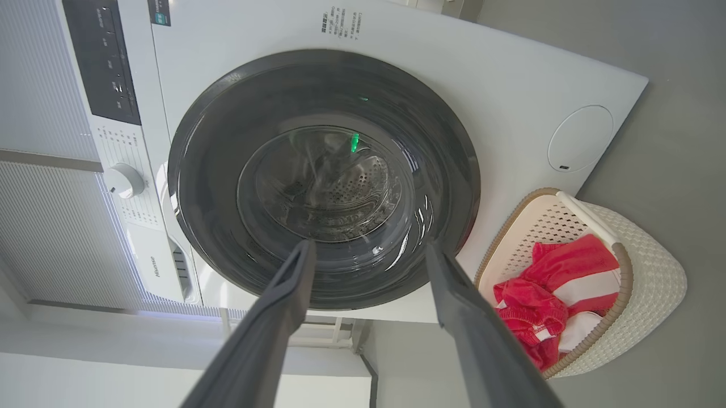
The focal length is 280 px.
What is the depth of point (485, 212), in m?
0.48
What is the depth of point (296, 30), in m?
0.32
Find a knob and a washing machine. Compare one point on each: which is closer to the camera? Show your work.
Knob: pixel (125, 182), depth ≈ 40.1 cm
Washing machine: pixel (354, 125), depth ≈ 35.8 cm
Compare the depths: 35.8 < 40.1
Answer: washing machine
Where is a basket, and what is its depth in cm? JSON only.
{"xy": [551, 219], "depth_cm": 45.8}
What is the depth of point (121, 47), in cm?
31.8
